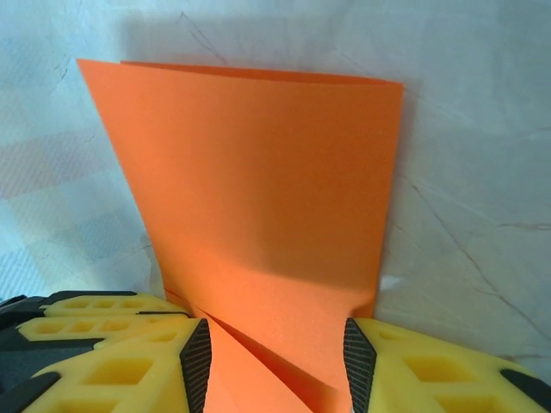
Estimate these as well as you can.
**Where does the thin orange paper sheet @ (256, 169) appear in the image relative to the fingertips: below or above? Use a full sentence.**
The thin orange paper sheet @ (256, 169) appears above the fingertips in the image.

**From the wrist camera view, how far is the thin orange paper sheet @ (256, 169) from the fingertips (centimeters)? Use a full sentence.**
The separation between the fingertips and the thin orange paper sheet @ (256, 169) measures 4.5 cm.

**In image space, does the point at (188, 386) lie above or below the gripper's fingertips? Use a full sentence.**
The point at (188, 386) appears below the gripper's fingertips in the image.

